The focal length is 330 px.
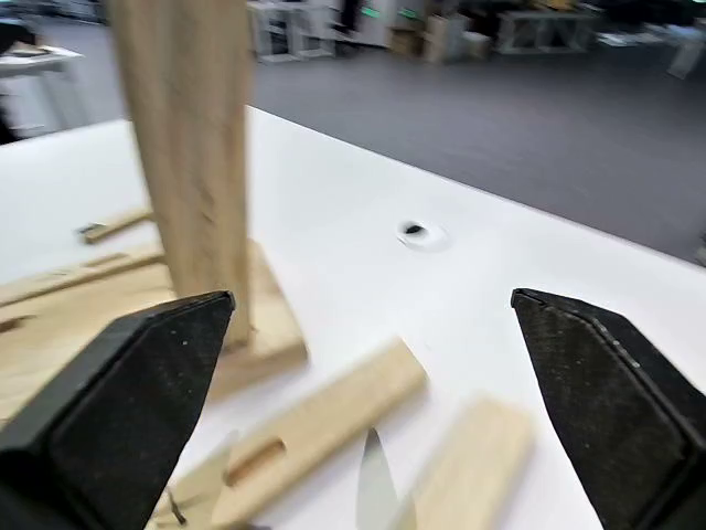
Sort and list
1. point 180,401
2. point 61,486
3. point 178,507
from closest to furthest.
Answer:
point 61,486 < point 180,401 < point 178,507

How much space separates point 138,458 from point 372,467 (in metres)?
0.167

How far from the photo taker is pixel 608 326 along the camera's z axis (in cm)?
6.5

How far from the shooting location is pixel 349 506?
183 mm

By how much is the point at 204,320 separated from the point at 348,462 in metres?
0.151

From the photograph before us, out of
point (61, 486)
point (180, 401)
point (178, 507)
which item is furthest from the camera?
point (178, 507)

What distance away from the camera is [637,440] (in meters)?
0.057

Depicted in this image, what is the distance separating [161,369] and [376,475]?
0.169 meters

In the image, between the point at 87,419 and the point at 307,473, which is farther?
the point at 307,473

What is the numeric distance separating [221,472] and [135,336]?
0.156 meters

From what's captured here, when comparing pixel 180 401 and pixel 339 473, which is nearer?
pixel 180 401

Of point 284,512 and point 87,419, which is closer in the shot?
point 87,419

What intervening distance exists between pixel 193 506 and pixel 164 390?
0.145m

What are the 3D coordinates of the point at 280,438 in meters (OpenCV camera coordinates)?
(-0.047, 0.091, 0.196)

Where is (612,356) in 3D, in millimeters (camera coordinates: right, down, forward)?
(46, 13, 61)

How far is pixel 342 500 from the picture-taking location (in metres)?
0.187

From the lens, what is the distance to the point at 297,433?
0.650 feet

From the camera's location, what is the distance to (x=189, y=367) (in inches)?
3.04

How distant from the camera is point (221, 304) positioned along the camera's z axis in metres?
0.095

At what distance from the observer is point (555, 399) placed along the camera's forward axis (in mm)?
76

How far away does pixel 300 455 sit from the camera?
0.616 ft

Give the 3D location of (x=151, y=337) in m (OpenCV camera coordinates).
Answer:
(-0.041, 0.010, 0.065)

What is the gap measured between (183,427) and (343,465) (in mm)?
144
